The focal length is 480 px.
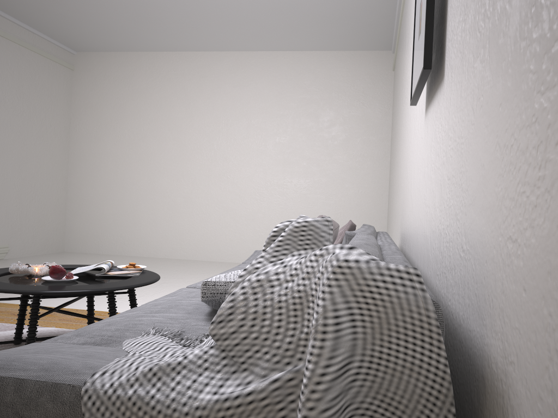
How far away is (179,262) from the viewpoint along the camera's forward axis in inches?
276

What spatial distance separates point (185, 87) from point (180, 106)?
0.97 feet

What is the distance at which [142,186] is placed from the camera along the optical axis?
756cm

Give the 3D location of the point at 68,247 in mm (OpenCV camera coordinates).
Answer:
(-3689, 608, 7747)

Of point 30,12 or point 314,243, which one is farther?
point 30,12

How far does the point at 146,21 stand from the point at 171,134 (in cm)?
176

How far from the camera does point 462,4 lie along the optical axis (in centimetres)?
132

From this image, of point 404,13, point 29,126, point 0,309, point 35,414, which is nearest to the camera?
point 35,414

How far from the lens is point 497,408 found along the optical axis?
0.79m

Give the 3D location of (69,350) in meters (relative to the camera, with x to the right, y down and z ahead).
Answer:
(-0.55, 0.34, 1.16)

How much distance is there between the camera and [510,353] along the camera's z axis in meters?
0.73

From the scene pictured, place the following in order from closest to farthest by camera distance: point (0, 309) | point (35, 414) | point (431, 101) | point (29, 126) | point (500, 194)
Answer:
point (500, 194)
point (35, 414)
point (431, 101)
point (0, 309)
point (29, 126)

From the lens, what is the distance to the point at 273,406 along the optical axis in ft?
2.78

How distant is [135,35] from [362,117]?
3440 mm

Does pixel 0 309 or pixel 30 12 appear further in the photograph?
pixel 30 12

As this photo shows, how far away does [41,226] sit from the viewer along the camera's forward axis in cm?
717

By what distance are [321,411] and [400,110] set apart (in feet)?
13.6

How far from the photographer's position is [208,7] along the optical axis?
577 centimetres

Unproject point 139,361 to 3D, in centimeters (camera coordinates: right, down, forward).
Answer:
(-33, 32, 101)

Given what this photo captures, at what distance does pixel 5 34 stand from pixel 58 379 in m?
6.83

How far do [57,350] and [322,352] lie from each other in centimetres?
71

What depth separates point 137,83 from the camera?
24.9 ft

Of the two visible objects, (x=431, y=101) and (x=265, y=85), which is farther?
(x=265, y=85)
